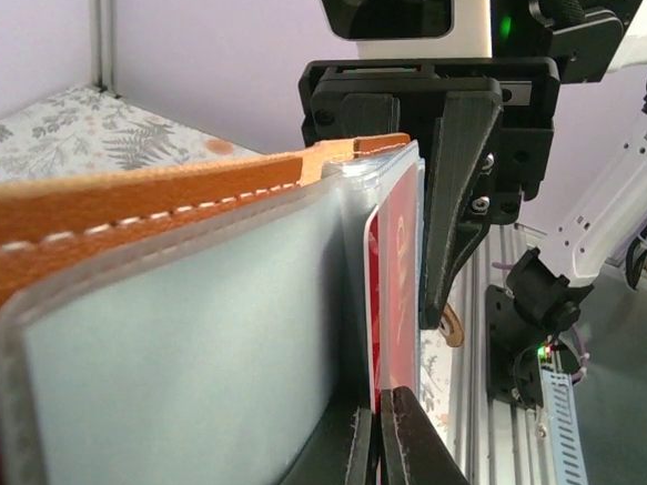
Q1. I want to know how far the red card is from the camera. Use cm. Number only.
A1. 11.1

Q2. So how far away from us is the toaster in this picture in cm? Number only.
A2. no toaster in view

Q3. The spot at x=105, y=71 is how far from the camera in cm? Number only.
A3. 88.7

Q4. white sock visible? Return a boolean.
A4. false

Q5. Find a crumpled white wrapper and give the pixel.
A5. not in view

